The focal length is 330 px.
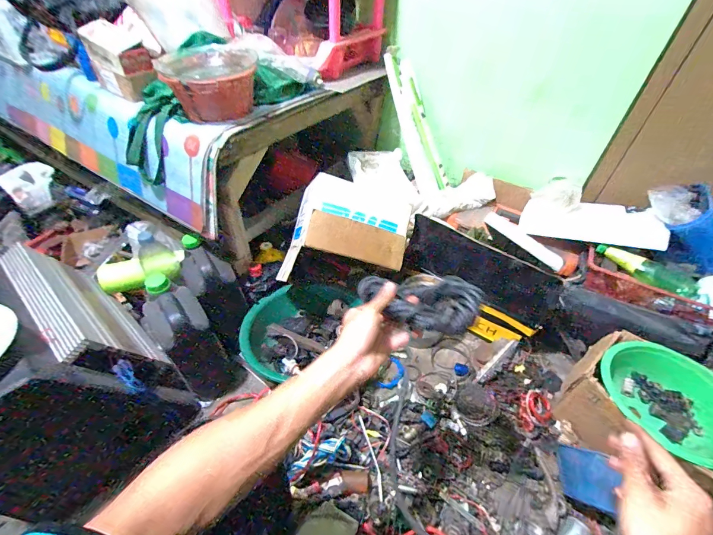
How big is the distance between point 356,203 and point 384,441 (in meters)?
0.604

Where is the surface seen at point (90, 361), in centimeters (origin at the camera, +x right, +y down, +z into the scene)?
(-50.3, 17.8, 62.2)

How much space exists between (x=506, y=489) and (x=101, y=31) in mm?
1389

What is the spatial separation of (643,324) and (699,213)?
0.291m

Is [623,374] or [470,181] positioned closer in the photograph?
[623,374]

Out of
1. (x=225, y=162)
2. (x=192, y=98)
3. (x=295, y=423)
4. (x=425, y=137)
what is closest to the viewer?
(x=295, y=423)

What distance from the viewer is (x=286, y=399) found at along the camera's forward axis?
35.6 centimetres

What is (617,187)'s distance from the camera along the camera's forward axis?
0.967 meters

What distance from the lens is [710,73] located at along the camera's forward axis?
2.474ft

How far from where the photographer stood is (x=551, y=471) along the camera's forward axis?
0.769 metres

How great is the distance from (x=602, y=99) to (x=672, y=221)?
35.1 cm

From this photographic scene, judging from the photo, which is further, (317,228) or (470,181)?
(470,181)

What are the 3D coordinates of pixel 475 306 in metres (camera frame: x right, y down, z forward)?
(0.153, 0.050, 0.422)

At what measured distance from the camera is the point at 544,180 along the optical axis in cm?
103.2

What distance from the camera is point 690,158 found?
0.857 metres

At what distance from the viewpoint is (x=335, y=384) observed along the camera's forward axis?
37.8 cm

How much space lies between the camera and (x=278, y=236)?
102.3 cm

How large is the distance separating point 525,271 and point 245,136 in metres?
0.799

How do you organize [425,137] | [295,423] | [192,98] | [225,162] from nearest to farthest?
1. [295,423]
2. [192,98]
3. [225,162]
4. [425,137]

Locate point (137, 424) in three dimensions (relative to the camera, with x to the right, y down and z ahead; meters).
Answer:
(-0.473, 0.340, 0.712)

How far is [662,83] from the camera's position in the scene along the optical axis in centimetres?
80.3

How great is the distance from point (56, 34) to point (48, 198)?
28.96 inches
